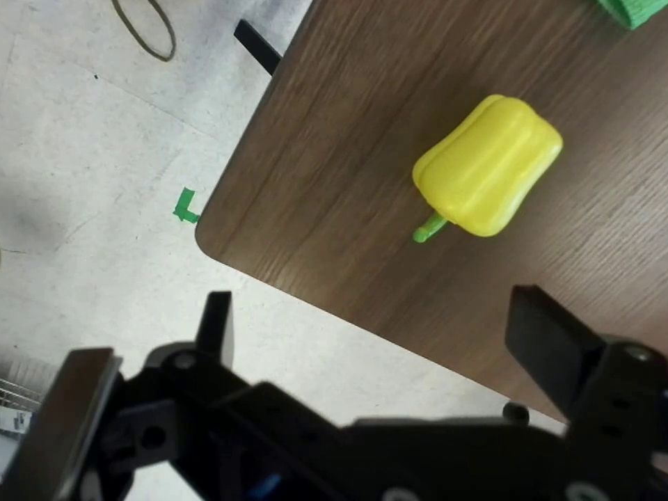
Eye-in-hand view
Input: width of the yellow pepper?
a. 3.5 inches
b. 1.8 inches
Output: b
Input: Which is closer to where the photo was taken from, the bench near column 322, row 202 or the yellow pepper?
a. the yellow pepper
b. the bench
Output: a
